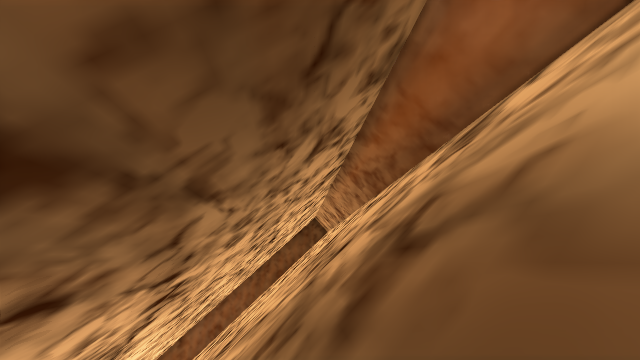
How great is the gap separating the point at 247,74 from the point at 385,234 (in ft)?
0.267

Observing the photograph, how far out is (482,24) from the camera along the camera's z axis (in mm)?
135

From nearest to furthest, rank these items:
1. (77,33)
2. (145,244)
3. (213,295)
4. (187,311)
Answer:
1. (77,33)
2. (145,244)
3. (187,311)
4. (213,295)

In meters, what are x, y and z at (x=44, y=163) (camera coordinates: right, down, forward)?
(-0.073, -0.004, 0.061)

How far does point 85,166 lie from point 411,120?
22.8cm

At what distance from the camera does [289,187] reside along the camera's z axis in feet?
0.879

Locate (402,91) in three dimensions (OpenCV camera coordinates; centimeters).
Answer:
(7.5, -8.1, 21.0)

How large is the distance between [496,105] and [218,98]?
0.170 meters

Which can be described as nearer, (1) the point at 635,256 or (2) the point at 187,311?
(1) the point at 635,256

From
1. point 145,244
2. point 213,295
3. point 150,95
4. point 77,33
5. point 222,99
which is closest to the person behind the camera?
point 77,33

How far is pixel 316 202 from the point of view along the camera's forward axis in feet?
1.903

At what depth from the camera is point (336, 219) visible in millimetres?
697

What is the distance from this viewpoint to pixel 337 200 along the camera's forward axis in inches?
22.38

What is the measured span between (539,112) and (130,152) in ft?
0.421

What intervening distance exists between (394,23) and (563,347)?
0.553 ft

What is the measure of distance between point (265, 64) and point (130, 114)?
49mm

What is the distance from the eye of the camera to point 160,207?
0.114m

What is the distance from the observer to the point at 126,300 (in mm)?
176

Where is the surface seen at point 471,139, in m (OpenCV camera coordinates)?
(0.078, -0.021, 0.118)

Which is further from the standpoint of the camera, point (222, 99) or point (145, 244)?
point (145, 244)

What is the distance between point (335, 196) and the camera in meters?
0.560

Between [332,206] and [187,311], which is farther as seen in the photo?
[332,206]

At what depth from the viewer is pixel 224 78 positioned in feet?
0.269
